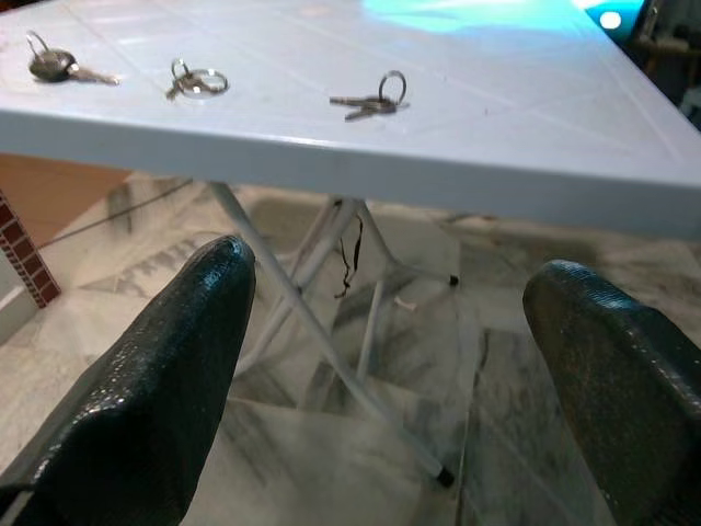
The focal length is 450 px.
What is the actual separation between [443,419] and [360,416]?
172mm

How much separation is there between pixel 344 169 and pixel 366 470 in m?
0.721

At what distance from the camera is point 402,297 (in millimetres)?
1191

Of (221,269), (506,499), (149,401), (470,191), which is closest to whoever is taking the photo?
(149,401)

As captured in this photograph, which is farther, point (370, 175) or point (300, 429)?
point (300, 429)

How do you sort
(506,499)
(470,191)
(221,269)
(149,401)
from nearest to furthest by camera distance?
(149,401) < (221,269) < (470,191) < (506,499)

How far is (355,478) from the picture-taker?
0.845m

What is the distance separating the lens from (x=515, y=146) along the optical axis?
308 millimetres

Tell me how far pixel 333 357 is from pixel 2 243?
82.3 cm

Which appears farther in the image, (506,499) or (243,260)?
(506,499)

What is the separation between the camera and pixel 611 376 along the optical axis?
0.236 feet

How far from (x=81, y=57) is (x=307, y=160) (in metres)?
0.292

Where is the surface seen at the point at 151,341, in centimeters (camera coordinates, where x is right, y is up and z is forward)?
(-2.9, -1.2, 6.4)

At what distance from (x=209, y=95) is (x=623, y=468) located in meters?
0.376

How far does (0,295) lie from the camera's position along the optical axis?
3.401ft

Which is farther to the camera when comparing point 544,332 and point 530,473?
point 530,473

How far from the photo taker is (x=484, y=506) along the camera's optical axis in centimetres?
82.0

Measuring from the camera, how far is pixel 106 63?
1.383 ft

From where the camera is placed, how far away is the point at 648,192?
10.86 inches

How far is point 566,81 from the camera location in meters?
0.413

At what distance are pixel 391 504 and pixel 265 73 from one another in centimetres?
75.7

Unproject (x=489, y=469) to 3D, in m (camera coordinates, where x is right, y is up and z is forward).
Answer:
(0.267, -0.407, 0.865)

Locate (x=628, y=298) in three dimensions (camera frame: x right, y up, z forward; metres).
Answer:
(0.048, -0.007, 0.077)
